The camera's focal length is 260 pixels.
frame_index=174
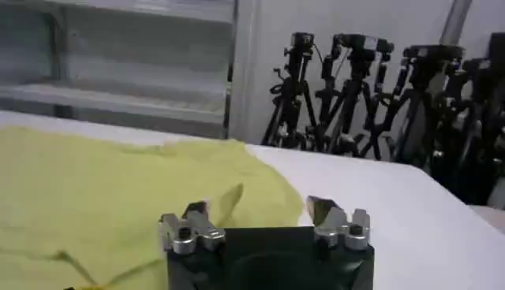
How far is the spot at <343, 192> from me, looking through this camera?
0.404 m
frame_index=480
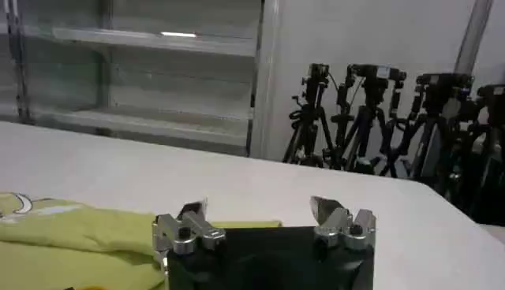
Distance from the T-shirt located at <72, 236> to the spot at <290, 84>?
1.391 m
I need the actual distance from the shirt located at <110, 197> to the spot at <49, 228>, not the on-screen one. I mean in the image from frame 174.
0.070 m
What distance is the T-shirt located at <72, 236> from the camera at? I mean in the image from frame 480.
0.285 m
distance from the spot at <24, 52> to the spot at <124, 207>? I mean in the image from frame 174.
1.294 m
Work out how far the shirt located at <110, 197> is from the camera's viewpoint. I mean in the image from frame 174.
0.317 m
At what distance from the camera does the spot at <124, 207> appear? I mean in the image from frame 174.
0.301 m
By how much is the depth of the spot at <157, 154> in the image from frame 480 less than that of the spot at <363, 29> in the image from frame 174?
0.788 m
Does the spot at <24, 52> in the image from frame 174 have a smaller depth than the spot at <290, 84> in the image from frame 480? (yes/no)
yes
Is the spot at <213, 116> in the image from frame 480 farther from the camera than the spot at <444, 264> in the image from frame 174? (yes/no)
yes
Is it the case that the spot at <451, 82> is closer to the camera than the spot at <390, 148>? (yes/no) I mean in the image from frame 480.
yes
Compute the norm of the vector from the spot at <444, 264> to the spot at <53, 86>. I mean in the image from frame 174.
1.442 m
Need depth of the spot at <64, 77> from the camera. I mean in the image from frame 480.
1.232 m
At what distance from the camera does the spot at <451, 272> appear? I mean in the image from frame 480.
0.301 m
